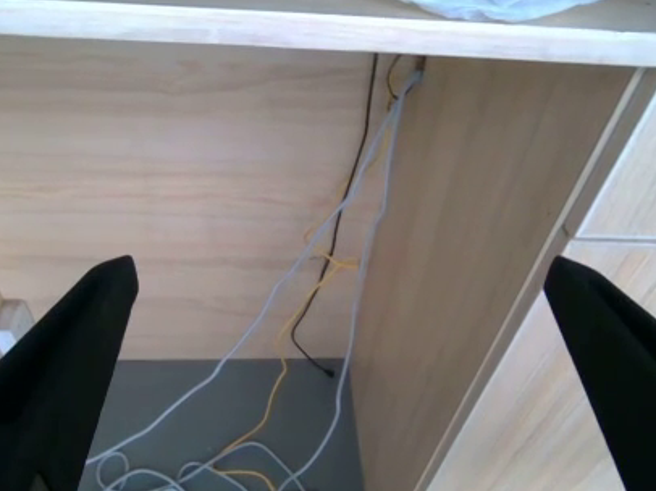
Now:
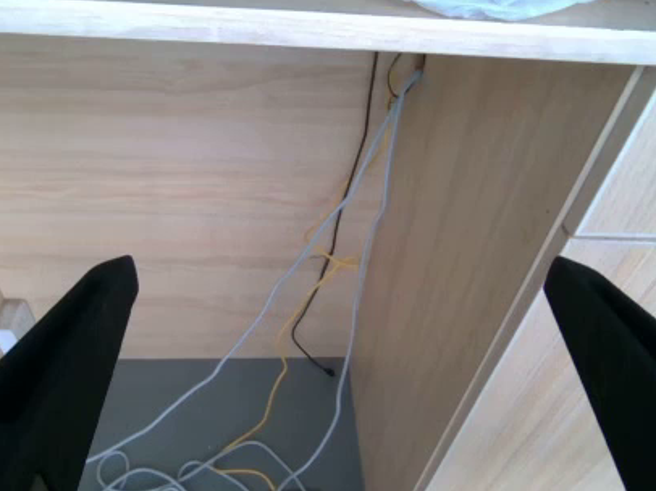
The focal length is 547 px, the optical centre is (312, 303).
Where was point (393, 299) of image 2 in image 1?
[393, 300]
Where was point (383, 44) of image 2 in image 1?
[383, 45]
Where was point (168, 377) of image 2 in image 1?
[167, 378]
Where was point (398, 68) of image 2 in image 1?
[398, 69]
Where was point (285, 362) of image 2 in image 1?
[284, 363]
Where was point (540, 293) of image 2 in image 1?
[540, 294]
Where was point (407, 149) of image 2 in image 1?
[407, 150]
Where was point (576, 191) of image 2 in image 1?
[576, 193]
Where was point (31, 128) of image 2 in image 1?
[30, 129]
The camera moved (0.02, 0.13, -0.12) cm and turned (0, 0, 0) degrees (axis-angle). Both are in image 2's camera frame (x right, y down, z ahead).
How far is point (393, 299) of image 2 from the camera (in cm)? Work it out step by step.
Match in image 1: (393, 300)
Lens distortion: small
Corrected for the turn = (393, 300) rotated by (0, 0, 0) degrees = (393, 300)
Shift in y = 300 - 299 = 1 px, too small to triangulate
Depth by eye ≈ 87.1 cm
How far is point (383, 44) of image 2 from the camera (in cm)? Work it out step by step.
Match in image 1: (383, 45)
Lens distortion: small
Corrected for the turn = (383, 45) rotated by (0, 0, 0) degrees = (383, 45)
Shift in y = 45 - 44 = 1 px, too small to triangulate
Depth by eye ≈ 26.6 cm
